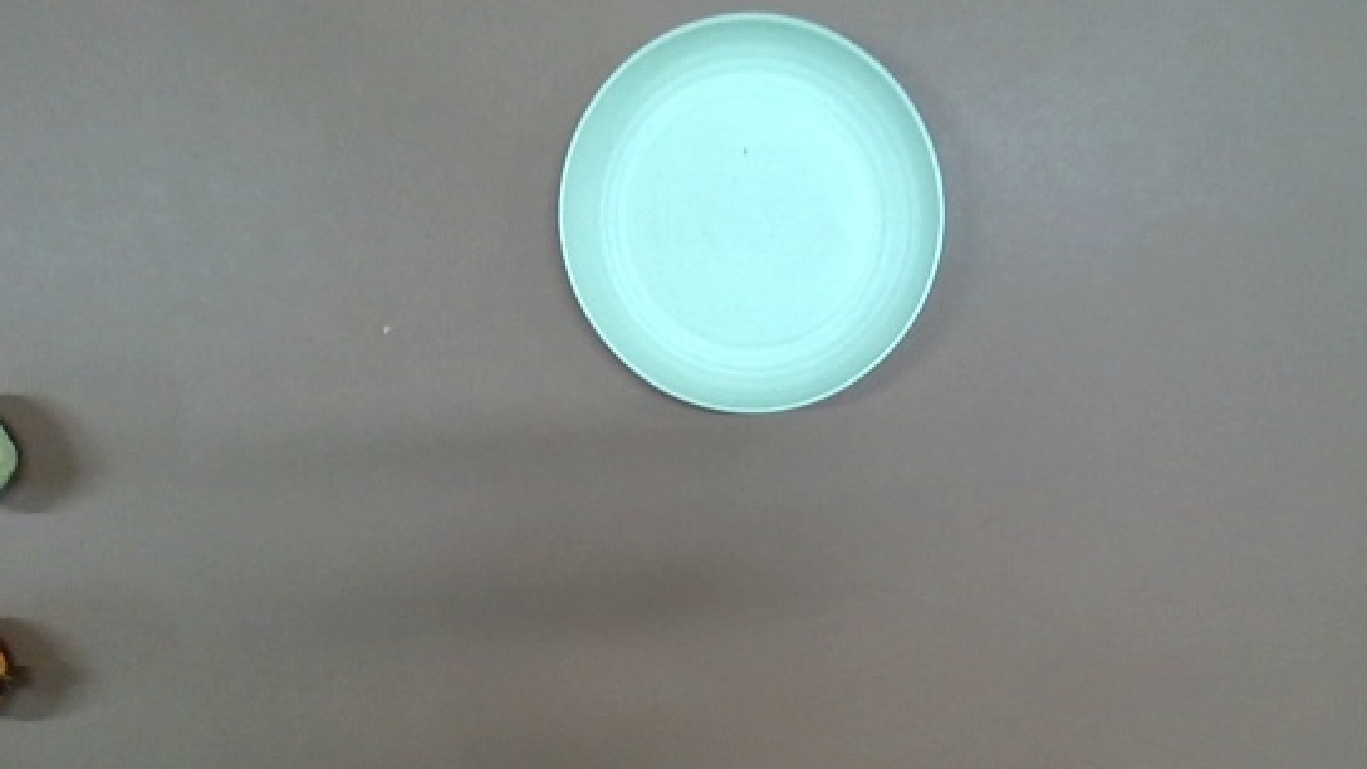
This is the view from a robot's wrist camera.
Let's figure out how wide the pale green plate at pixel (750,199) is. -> 22.5 cm.
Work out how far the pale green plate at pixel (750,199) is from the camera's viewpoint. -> 58.1 cm.
